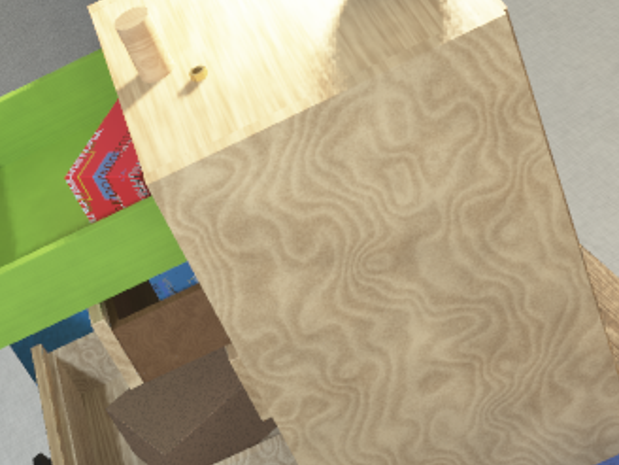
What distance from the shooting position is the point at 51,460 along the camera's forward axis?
54.46 inches

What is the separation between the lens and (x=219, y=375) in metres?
1.400

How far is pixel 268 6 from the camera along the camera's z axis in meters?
1.239

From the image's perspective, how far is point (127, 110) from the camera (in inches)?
47.12

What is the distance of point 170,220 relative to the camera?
3.709 ft

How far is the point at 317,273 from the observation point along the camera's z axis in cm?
119.6

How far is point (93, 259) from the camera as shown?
1161mm

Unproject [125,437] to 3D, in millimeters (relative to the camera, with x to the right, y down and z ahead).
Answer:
(-180, 201, 1440)

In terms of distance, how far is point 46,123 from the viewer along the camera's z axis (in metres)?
1.372
